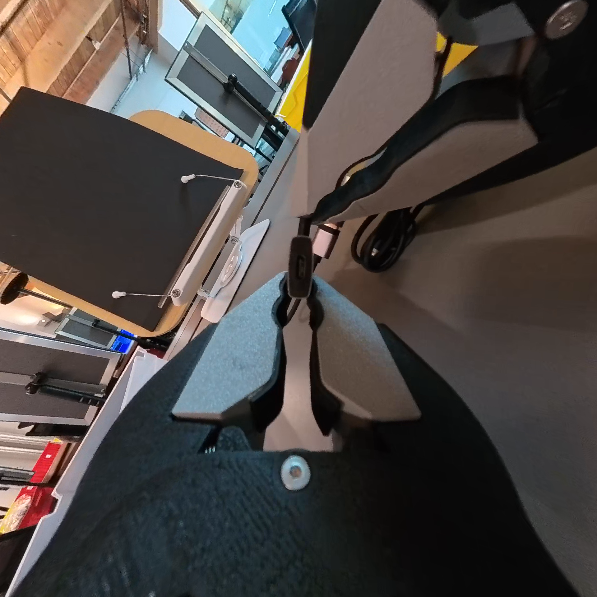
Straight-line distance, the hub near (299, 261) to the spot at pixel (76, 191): 48.9 cm.
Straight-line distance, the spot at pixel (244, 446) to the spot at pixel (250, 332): 4.0 cm.
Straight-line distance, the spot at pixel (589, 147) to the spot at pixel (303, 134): 8.9 cm.
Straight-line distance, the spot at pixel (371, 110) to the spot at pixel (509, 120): 3.9 cm.
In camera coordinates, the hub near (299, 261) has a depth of 9.1 cm.
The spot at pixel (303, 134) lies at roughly 9.0 cm from the camera.
